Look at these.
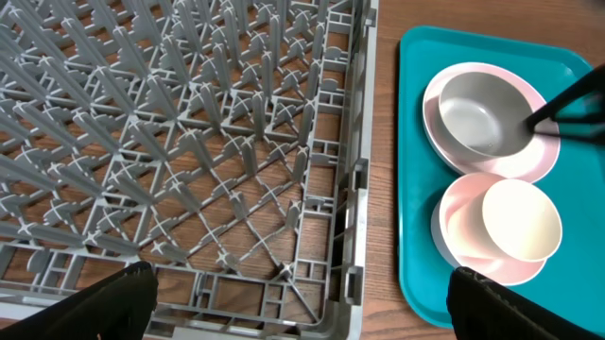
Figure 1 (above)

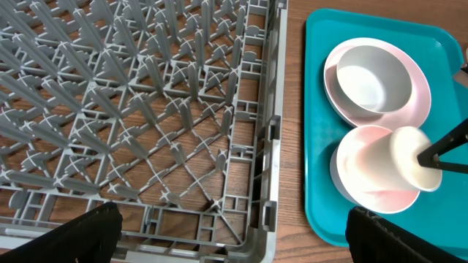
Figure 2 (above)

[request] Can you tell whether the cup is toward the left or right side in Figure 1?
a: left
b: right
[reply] b: right
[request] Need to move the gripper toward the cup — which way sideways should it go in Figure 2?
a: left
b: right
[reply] b: right
